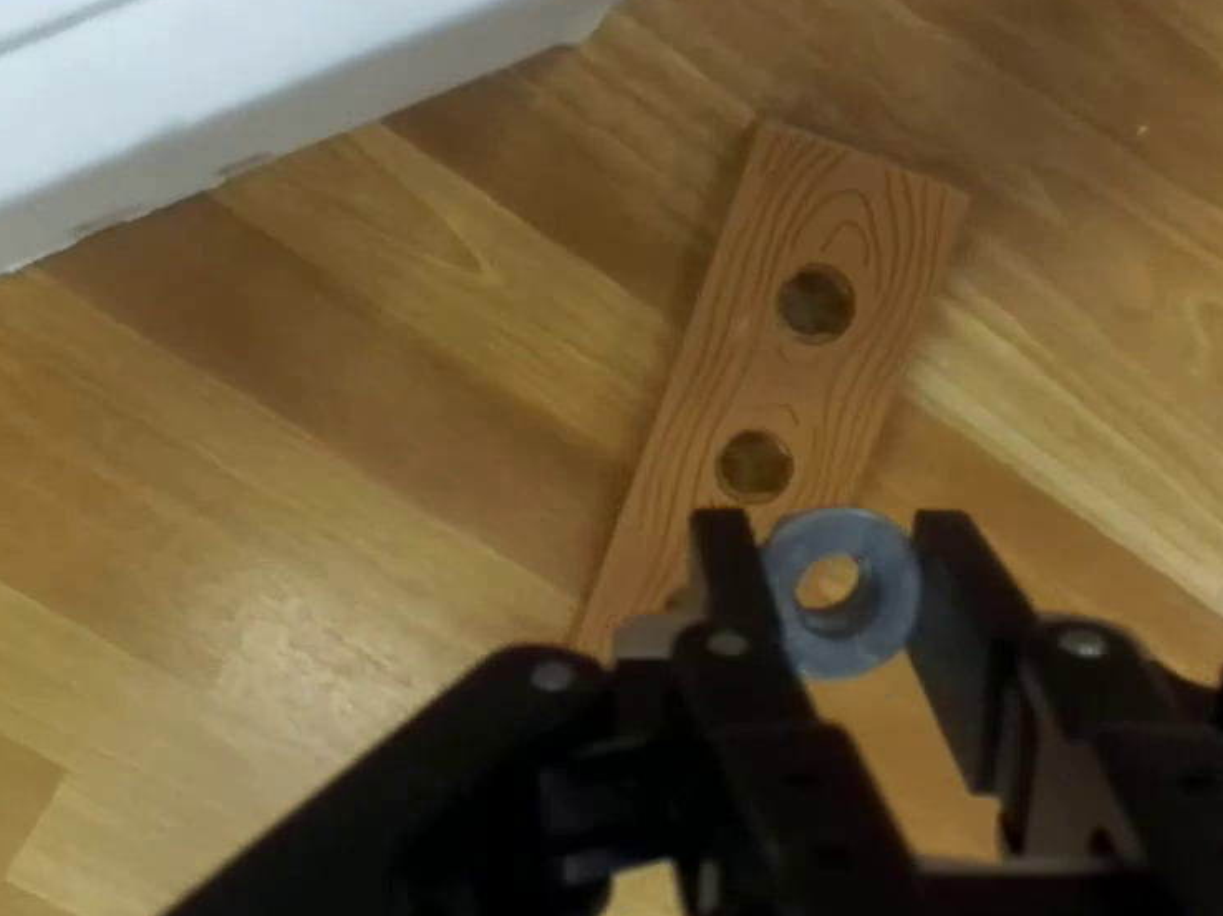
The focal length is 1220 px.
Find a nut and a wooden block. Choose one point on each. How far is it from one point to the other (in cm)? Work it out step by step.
Nut: at (834, 648), depth ≈ 17.1 cm
Wooden block: at (791, 380), depth ≈ 21.8 cm
Offset in the image plane ≈ 4.0 cm
Depth offset = 21.8 − 17.1 = 4.7 cm
Total distance = √(offset in the image plane² + depth offset²) = √(4.0² + 4.7²) = 6.2 cm
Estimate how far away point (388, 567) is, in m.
0.226
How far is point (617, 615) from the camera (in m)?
0.227
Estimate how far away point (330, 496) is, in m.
0.222
